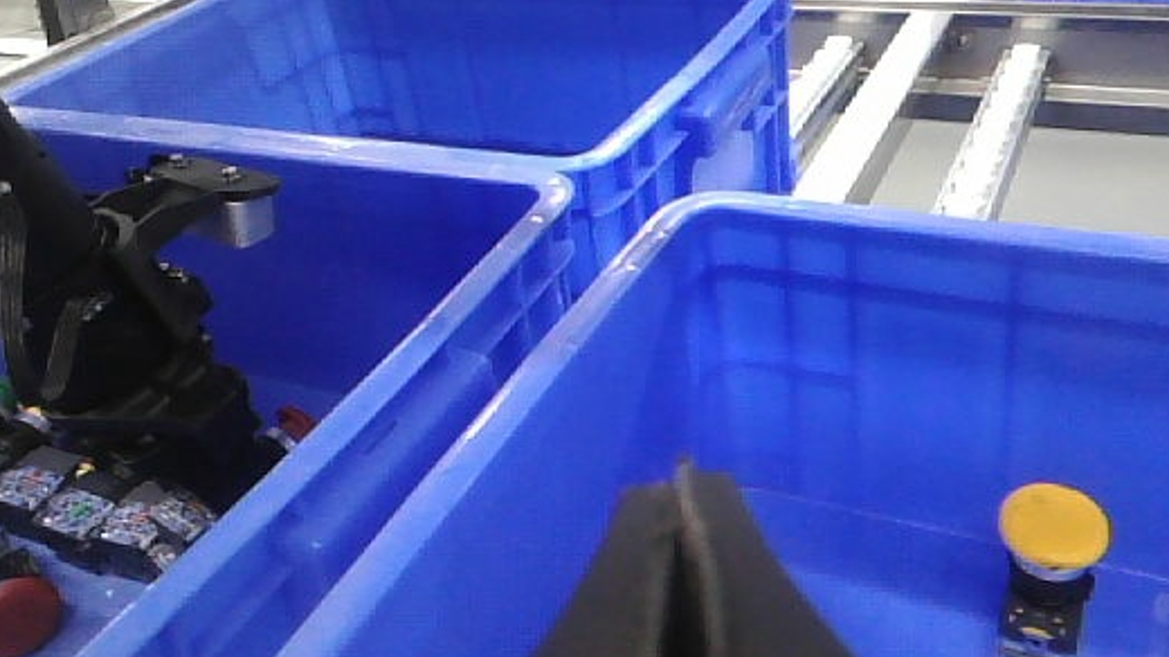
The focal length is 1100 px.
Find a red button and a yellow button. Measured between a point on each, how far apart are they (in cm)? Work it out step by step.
Red button: pixel (16, 613), depth ≈ 50.0 cm
Yellow button: pixel (1050, 523), depth ≈ 40.4 cm
Offset across the image ≈ 43.4 cm
Depth offset = 50.0 - 40.4 = 9.6 cm
Distance = √(offset across the image² + depth offset²) = √(43.4² + 9.6²) = 44.4 cm
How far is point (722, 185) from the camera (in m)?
0.668
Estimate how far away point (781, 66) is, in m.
0.738
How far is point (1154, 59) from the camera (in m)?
1.009
